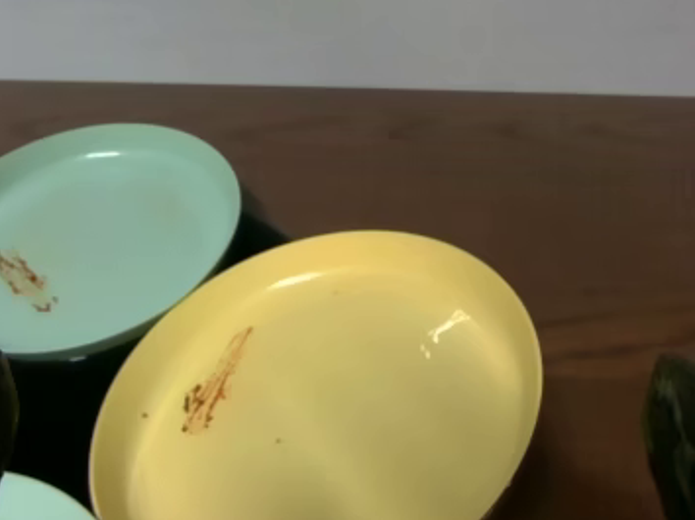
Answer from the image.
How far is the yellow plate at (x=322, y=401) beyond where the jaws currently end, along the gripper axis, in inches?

5.4 inches

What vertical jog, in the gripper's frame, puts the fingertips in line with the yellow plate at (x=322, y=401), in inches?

Down: 5.2 inches

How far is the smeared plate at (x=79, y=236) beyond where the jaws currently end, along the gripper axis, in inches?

10.8 inches

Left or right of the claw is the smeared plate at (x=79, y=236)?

Left

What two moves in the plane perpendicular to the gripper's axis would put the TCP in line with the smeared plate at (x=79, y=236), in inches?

Left: 6.0 inches; down: 5.1 inches

